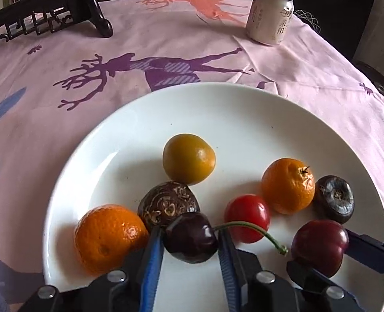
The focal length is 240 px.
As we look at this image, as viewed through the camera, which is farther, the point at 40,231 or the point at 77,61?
the point at 77,61

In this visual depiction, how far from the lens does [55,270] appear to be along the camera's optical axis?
0.105 m

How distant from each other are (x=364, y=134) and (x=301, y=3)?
1972 mm

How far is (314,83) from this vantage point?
27.0 centimetres

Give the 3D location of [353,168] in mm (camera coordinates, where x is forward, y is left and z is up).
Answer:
(174, -144, -8)

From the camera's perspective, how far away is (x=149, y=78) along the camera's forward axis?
0.244 metres

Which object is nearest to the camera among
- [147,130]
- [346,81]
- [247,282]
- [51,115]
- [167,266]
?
[247,282]

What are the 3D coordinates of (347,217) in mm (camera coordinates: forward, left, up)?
(152, -124, -46)

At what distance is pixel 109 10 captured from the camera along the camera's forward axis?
37.3 centimetres

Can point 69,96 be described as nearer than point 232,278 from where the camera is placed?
No

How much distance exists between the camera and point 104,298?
61mm

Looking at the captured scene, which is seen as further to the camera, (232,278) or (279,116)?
(279,116)

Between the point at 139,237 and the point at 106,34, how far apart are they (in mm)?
314

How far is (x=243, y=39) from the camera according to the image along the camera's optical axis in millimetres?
331

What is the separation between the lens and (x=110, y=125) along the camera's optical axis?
163mm

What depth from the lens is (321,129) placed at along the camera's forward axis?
0.191 m

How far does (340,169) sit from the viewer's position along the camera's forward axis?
0.180 meters

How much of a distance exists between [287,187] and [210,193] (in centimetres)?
5.6

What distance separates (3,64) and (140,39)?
232mm

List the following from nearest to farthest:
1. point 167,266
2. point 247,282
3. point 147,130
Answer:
point 247,282 → point 167,266 → point 147,130

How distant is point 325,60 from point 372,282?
34.1 centimetres

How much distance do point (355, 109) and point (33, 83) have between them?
1.387ft

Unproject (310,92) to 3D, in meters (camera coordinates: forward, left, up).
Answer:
(0.260, -0.148, 0.082)
